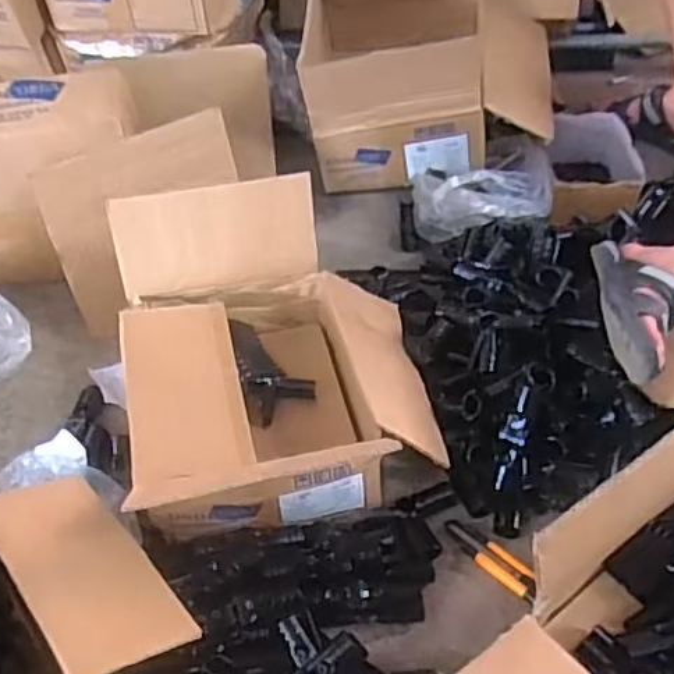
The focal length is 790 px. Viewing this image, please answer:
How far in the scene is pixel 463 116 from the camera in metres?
1.36

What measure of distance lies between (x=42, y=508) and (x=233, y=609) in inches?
9.06

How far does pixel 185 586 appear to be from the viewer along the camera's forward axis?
0.83m

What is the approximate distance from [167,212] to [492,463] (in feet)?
1.70

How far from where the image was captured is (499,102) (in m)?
1.37

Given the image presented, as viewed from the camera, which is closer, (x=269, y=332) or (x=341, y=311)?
(x=341, y=311)

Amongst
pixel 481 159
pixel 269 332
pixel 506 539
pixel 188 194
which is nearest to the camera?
pixel 506 539

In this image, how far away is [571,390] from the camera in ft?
3.18

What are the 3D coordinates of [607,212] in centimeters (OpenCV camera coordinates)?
(41.8, -18.8, 131.6)

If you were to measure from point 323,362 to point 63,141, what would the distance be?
49.7cm

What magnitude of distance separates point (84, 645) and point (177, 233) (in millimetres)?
557

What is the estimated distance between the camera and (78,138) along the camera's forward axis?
3.745 feet

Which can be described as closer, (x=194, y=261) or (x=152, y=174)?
(x=194, y=261)

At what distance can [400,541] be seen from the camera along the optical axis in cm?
91.0

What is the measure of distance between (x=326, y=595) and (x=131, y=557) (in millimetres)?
215

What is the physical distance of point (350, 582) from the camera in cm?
84.6

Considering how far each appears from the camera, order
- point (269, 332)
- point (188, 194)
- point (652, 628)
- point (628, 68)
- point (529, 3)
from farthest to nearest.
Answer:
point (628, 68) → point (529, 3) → point (269, 332) → point (188, 194) → point (652, 628)

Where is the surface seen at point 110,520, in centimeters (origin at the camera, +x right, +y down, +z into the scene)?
(-24.1, 19.5, 81.0)

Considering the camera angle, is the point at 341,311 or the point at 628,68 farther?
the point at 628,68

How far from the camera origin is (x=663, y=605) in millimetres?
783

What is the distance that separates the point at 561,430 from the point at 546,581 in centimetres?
29.2

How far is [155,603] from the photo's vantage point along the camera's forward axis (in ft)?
2.43

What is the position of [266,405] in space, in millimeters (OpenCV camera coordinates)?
(-92, 90, 1017)
